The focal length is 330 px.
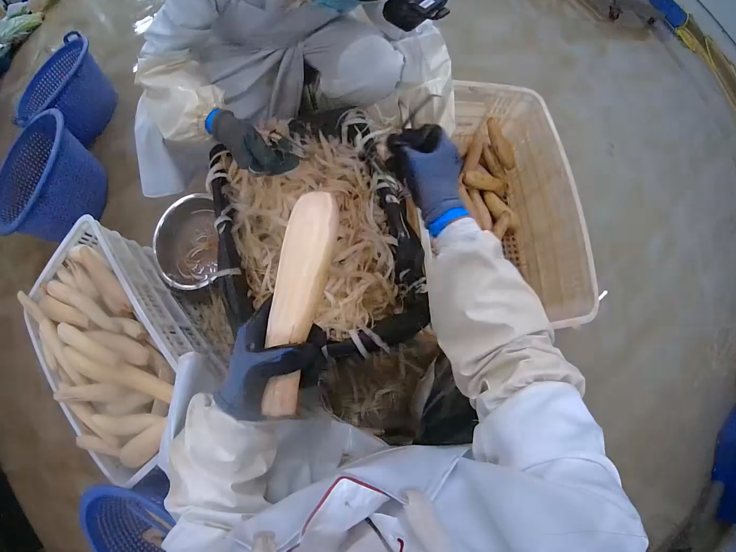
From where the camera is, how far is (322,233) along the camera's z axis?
1.119 ft

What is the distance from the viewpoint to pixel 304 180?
67.8 cm

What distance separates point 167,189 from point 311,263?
48.2 cm

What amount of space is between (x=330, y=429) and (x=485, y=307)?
1.341 feet

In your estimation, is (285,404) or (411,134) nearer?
(285,404)

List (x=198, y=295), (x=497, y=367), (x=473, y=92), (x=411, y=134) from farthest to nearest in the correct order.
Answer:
(x=198, y=295) > (x=473, y=92) > (x=411, y=134) > (x=497, y=367)

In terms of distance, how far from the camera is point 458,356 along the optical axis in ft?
1.148

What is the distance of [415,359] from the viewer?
0.891 meters

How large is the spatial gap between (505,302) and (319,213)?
0.217 m

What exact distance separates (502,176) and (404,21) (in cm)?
72.8

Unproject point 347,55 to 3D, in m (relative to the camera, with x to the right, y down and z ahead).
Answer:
(-0.036, -0.437, 0.541)

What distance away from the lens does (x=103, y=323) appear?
53.5cm

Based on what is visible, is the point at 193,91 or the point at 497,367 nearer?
the point at 497,367

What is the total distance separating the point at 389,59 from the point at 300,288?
0.496m

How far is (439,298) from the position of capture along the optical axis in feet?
1.234

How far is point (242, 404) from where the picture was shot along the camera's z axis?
0.994 ft

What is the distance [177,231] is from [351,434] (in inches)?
29.17

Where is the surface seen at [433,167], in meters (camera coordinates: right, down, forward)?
(0.077, -0.126, 0.362)

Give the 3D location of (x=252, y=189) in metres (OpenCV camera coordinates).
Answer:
(-0.245, -0.184, 0.647)

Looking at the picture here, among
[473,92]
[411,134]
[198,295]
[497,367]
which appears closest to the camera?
[497,367]

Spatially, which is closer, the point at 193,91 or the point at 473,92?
the point at 193,91

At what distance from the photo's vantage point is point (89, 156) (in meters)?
0.867

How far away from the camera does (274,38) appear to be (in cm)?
54.7
